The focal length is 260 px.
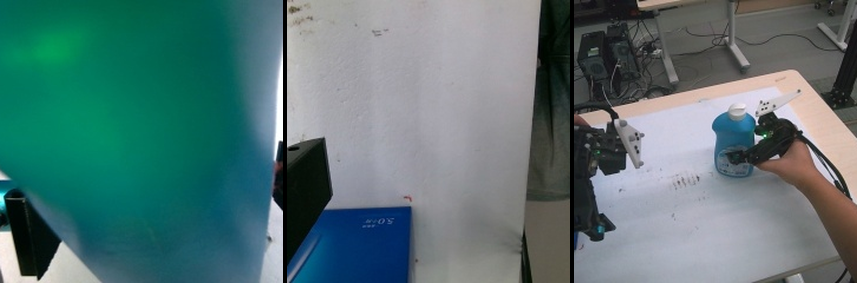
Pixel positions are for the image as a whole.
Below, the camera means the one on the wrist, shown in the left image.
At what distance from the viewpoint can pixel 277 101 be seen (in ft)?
0.694

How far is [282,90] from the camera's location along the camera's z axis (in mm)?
219

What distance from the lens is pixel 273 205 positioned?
0.507ft

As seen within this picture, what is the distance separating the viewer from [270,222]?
149 millimetres

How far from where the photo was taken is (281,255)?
136 millimetres

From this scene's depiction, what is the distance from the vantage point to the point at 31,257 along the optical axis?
0.078m

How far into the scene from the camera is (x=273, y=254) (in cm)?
13.7

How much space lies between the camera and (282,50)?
10.07 inches

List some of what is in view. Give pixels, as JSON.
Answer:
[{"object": "bottle", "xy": [124, 146]}]
